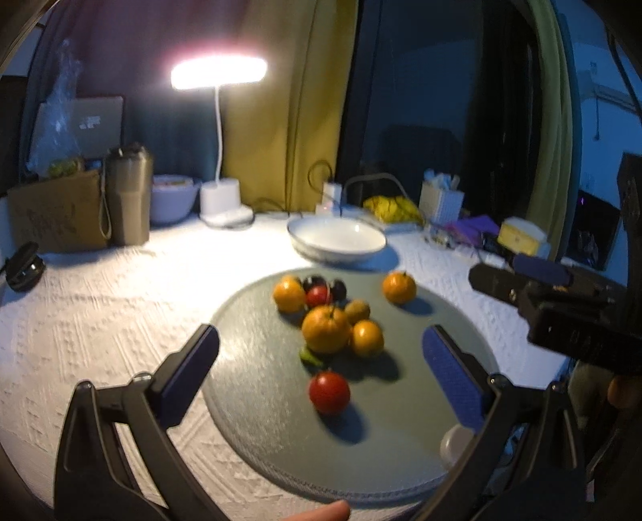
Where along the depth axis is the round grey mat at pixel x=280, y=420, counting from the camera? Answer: 14.7 cm
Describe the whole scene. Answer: A table with a white textured cover stands in front of dark and yellow curtains and a dark window, lit by a bright white lamp. Small round fruits are grouped on a round grey mat in the middle, with a shallow white dish behind them and household items along the back. Black gripper jaws with blue pads reach in from the lower edges.
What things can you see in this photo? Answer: There are orange, red and dark fruits on a round mat, a white dish, a lit lamp, a metal tumbler, a cardboard box, a purple bowl, curtains and black gripper parts.
